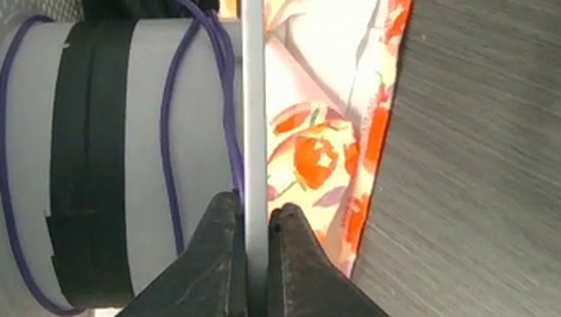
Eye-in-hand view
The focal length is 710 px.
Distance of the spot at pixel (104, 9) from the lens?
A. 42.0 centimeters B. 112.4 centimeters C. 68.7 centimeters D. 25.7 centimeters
D
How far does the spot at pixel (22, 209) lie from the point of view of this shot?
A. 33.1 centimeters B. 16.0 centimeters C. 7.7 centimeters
B
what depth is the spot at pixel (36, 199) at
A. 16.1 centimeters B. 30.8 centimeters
A
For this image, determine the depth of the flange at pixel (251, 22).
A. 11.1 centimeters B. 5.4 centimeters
A
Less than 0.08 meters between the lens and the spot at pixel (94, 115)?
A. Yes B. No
B
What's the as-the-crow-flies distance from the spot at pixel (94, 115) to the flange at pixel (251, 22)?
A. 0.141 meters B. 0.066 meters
B
